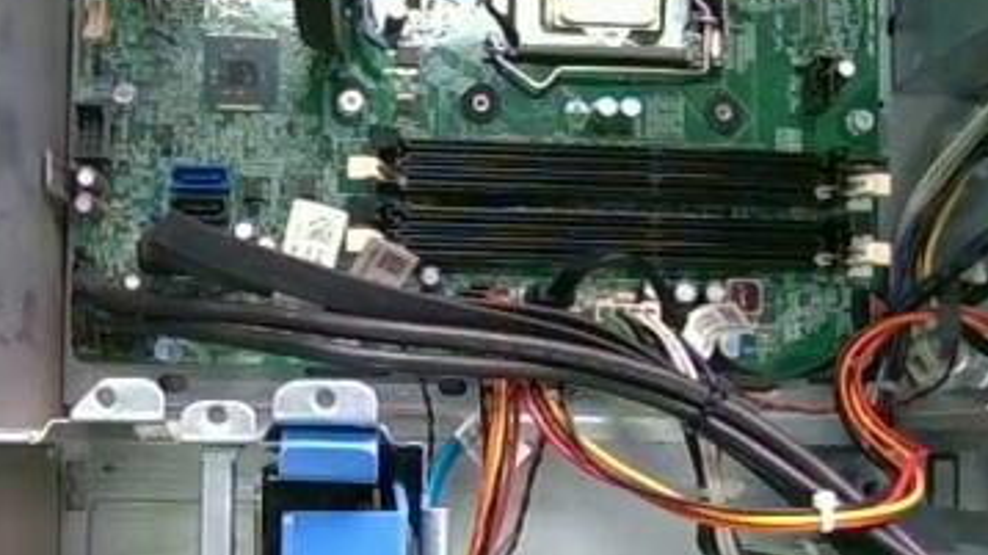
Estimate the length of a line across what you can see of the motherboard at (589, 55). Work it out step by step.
Physical size ≈ 24.7 cm
Opposite edges: (75, 55), (878, 55)
Size in the image = 878 − 75 = 803 px
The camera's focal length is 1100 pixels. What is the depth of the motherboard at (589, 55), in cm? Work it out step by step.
Depth = focal length × physical size / size in the image = 1100 × 24.7 / 803 = 33.8 cm
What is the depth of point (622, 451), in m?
0.347
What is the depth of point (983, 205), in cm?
34.7
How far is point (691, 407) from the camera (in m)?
0.271
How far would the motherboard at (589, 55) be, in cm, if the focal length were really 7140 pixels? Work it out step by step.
Depth = focal length × physical size / size in the image = 7140 × 24.7 / 803 = 219.6 cm
